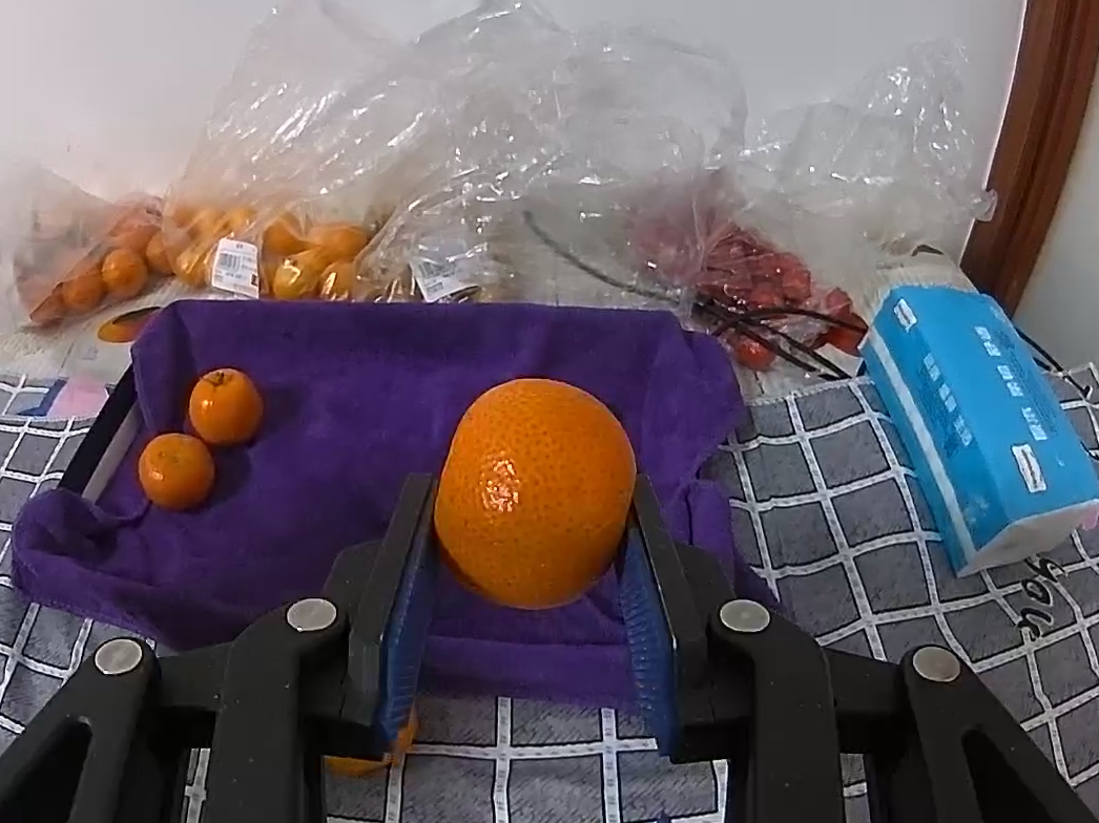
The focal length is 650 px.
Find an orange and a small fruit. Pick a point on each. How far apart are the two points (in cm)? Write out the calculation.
Orange: pixel (536, 479), depth: about 9.6 cm
Small fruit: pixel (174, 469), depth: about 28.8 cm
Gap across the image: about 18.6 cm
Depth gap = 28.8 - 9.6 = 19.2 cm
Straight-line distance = sqrt(gap across the image^2 + depth gap^2) = sqrt(18.6^2 + 19.2^2) = 26.7 cm
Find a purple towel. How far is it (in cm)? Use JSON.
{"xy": [367, 394], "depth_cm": 36.7}
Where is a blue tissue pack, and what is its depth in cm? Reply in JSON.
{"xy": [1009, 479], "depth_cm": 22.9}
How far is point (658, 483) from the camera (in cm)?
29.5
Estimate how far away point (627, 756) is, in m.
0.209
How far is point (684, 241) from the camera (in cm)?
35.9
